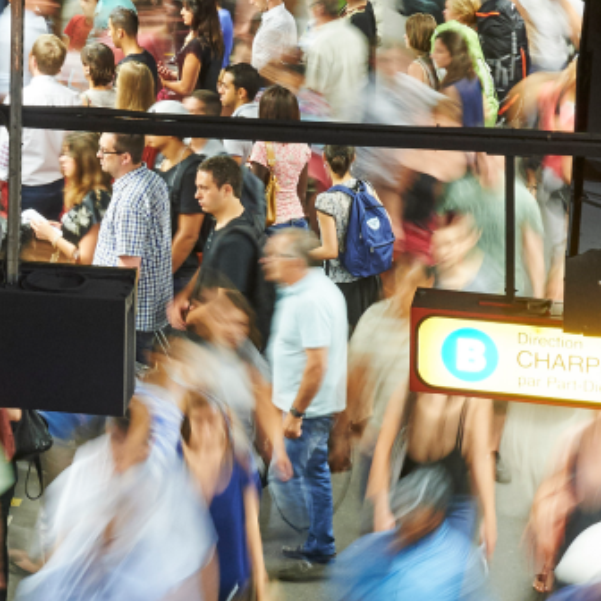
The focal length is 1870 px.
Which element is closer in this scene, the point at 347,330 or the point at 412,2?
the point at 347,330

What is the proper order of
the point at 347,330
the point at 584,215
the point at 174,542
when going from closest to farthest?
the point at 584,215 < the point at 174,542 < the point at 347,330

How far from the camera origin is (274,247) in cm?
784

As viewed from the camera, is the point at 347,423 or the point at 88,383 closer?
the point at 88,383

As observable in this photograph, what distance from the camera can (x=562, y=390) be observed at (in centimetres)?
536

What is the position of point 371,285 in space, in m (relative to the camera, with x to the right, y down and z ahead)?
(0.33, -0.07, 8.72)

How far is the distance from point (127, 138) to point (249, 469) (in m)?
1.88

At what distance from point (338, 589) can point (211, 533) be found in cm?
86

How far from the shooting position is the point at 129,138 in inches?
338

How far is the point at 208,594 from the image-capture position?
7024mm

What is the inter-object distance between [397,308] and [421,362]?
305 cm

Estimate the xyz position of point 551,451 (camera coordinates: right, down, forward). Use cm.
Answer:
(108, 65, 796)

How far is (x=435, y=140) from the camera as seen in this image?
5.91m

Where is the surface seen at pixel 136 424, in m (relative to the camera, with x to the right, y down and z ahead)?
(-0.60, 0.46, 6.94)

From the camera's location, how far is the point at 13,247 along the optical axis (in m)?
4.28

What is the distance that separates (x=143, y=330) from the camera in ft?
26.6

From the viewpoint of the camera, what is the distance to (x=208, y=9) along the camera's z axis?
34.4ft

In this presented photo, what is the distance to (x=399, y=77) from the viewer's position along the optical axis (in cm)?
994

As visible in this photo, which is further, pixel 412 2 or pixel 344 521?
pixel 412 2

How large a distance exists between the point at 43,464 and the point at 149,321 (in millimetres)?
1077

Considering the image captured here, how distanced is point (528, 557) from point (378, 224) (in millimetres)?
1668

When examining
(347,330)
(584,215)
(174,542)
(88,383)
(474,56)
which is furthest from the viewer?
(474,56)

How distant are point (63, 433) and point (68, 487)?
161 cm
